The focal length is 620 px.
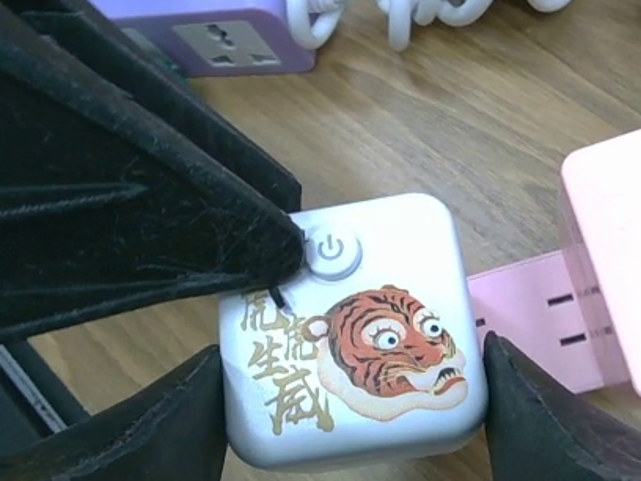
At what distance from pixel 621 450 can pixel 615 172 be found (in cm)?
7.5

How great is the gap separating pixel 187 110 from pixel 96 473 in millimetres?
85

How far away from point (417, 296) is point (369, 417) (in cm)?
2.8

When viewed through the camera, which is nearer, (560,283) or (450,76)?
(560,283)

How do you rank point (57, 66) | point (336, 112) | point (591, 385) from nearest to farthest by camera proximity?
point (57, 66) → point (591, 385) → point (336, 112)

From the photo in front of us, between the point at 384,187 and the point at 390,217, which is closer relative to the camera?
the point at 390,217

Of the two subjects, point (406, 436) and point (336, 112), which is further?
point (336, 112)

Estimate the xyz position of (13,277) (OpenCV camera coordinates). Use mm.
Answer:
(-57, 7, 121)

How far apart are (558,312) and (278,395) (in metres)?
0.10

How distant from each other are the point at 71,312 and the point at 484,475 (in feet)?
0.49

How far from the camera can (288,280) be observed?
0.471 feet

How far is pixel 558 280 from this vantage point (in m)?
0.19

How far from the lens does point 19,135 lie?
0.11 m

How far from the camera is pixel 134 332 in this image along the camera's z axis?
0.889 feet

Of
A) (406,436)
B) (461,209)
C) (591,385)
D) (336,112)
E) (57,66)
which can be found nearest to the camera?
(57,66)

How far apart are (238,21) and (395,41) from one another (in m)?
0.06

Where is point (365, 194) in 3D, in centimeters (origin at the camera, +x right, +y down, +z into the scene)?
(1.8, -1.8, 24.9)

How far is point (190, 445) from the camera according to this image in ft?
0.38

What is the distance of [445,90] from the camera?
24.8 centimetres

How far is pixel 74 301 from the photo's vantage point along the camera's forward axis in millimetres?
124

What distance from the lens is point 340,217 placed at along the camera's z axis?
14.8 centimetres

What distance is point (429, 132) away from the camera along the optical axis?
24.6cm

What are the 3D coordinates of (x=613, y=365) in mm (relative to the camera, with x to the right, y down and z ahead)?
(72, 30, 144)
